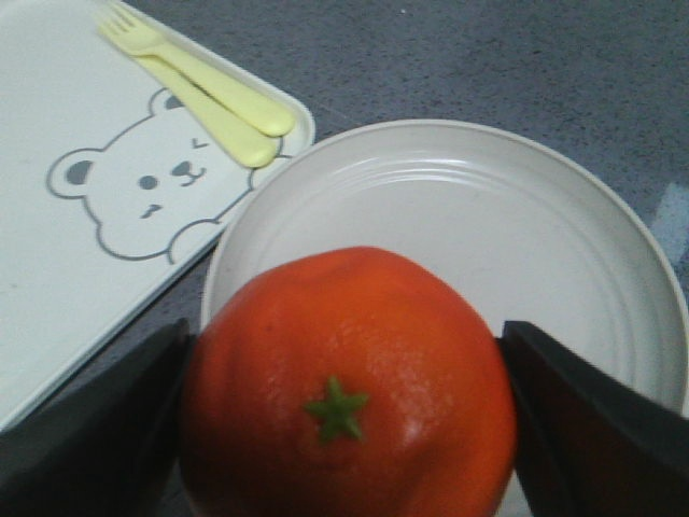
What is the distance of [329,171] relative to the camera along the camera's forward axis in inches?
10.45

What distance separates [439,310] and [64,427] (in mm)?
61

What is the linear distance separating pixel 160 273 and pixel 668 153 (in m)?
0.28

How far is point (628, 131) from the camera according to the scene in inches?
11.98

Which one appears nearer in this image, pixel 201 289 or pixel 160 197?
pixel 201 289

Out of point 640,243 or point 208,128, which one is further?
point 208,128

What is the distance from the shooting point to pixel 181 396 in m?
0.10

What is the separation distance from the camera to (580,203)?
0.26 meters

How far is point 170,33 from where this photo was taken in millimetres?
337

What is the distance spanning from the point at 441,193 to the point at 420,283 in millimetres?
177

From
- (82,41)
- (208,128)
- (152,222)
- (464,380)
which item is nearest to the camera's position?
(464,380)

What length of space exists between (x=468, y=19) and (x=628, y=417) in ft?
1.13

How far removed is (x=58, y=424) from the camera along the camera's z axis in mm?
73

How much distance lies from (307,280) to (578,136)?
25.6 centimetres

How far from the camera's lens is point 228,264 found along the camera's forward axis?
0.747ft

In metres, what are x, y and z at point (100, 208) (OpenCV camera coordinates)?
(-0.125, -0.013, 0.271)

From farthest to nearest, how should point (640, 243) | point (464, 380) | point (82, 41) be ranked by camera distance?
point (82, 41) → point (640, 243) → point (464, 380)

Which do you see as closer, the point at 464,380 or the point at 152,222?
the point at 464,380

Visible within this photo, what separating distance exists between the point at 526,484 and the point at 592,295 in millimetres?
160

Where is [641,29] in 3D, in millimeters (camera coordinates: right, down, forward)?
(200, -139, 361)

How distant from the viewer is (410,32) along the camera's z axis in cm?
36.2

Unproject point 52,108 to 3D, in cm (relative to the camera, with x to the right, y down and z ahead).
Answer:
(-17.2, -7.4, 31.3)

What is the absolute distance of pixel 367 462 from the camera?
79 millimetres
